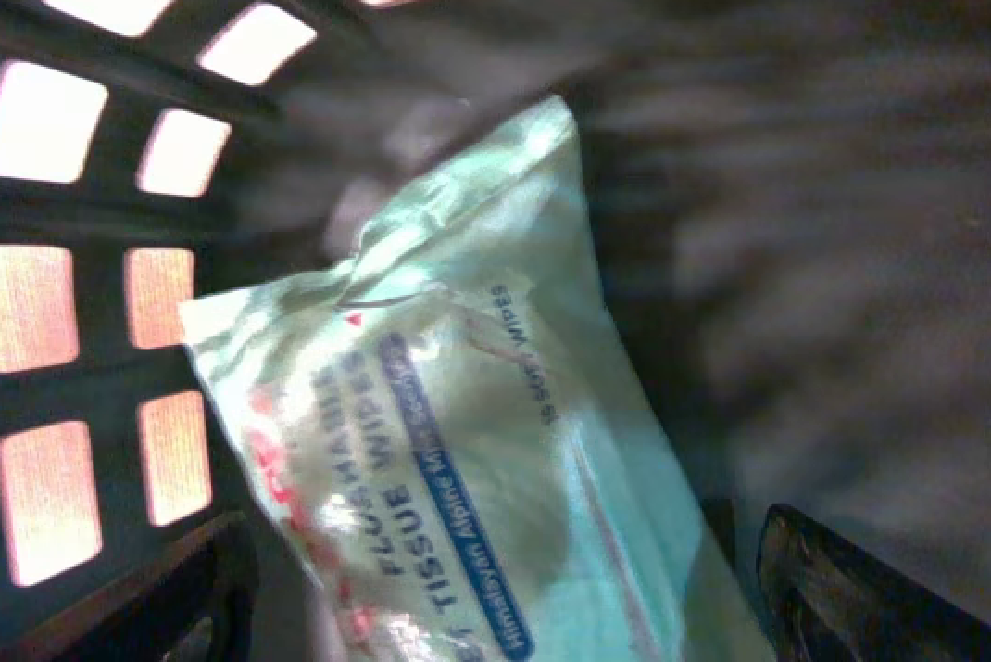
Measure how far the packet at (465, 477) is from the gripper's fingertips. Use cm. Spell it out.
Answer: Two centimetres.
